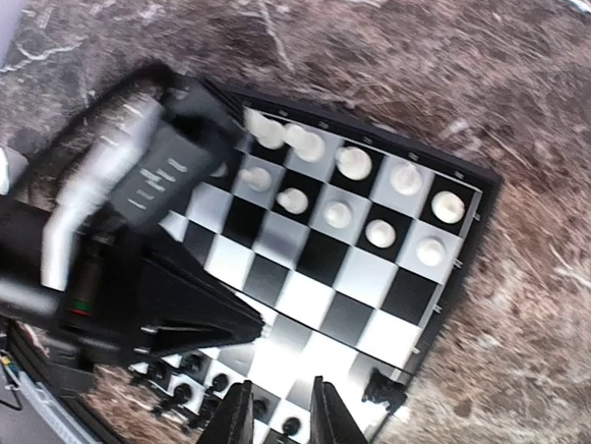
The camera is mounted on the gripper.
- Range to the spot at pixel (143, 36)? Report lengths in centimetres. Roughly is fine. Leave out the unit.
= 31
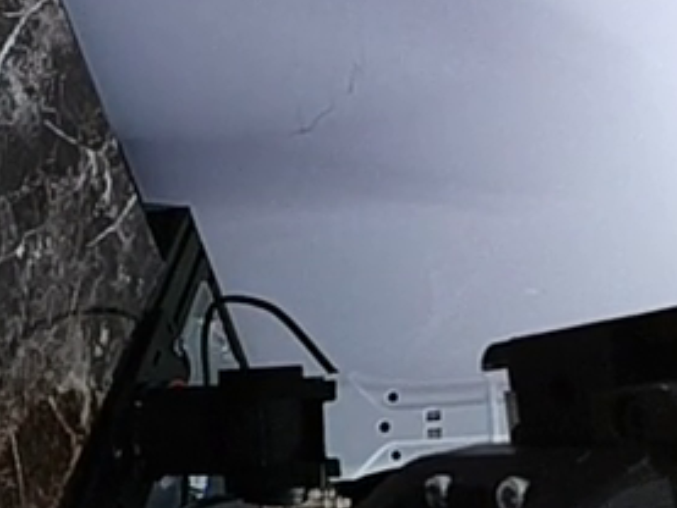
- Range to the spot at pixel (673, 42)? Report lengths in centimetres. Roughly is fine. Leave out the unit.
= 60
